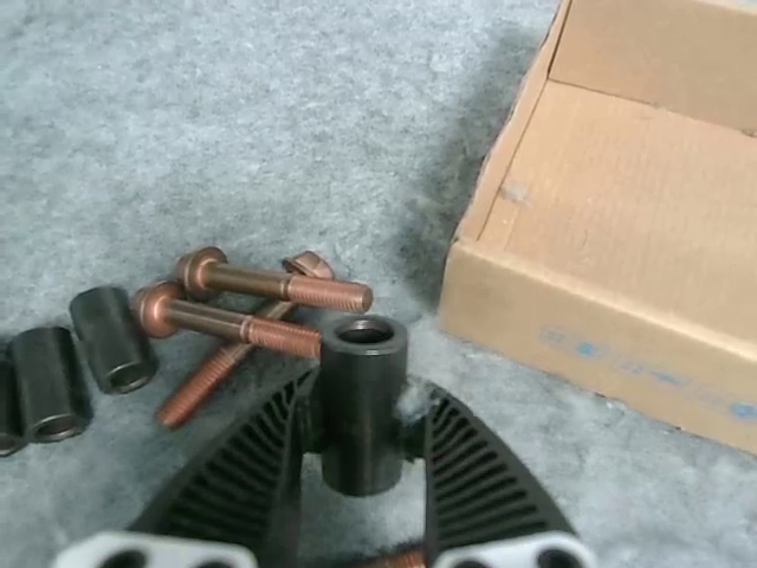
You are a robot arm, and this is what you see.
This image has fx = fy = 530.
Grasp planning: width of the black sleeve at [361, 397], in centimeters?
1.9 cm
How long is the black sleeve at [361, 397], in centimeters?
4.0 cm
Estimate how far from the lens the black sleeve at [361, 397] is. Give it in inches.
4.4 in
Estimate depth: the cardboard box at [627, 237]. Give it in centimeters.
20.9 cm
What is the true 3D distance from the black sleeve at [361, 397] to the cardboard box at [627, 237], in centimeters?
14.5 cm
